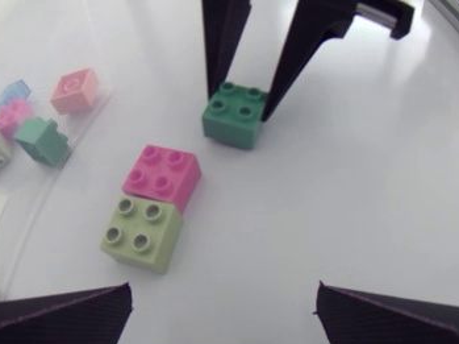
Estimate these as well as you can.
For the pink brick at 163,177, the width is 1.4 inches.
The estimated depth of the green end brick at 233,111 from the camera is 6.5 inches.
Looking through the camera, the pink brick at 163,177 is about 5.9 inches away.
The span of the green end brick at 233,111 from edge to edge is 1.2 inches.
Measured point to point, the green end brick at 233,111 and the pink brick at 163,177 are 2.2 inches apart.
